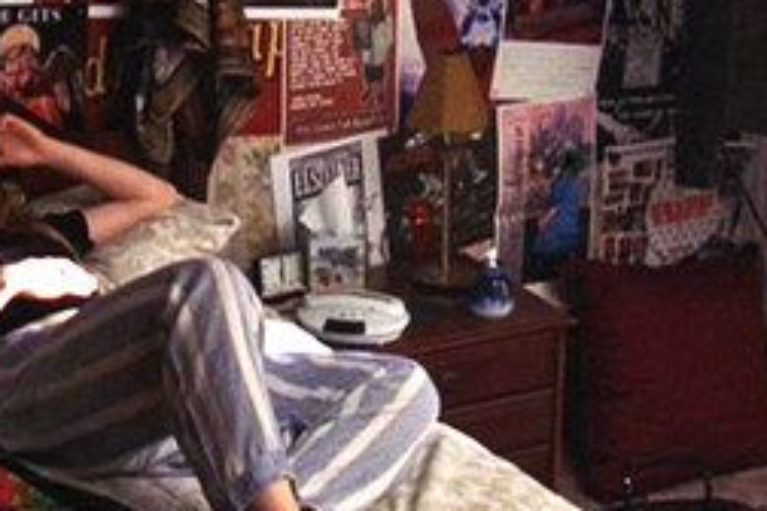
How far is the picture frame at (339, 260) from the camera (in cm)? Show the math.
Endpoints: (304, 261), (367, 261)
Actual span ≈ 12.2 cm
Apparent span = 367 - 304 = 63 px
Focal length ≈ 1720 px
Distance from the camera = focal length · actual span / apparent span = 1720 · 12.2 / 63 = 333.1 cm
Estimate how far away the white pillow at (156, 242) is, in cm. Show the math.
Endpoints: (93, 263), (239, 218)
Actual span ≈ 26.2 cm
Apparent span = √((239 - 93)² + (263 - 218)²) = 153 px
Distance from the camera = focal length · actual span / apparent span = 1720 · 26.2 / 153 = 294.5 cm
